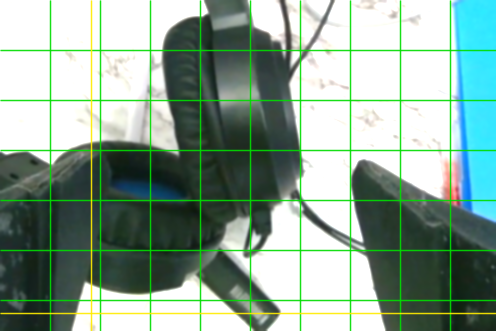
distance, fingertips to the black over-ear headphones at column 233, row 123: 51 mm
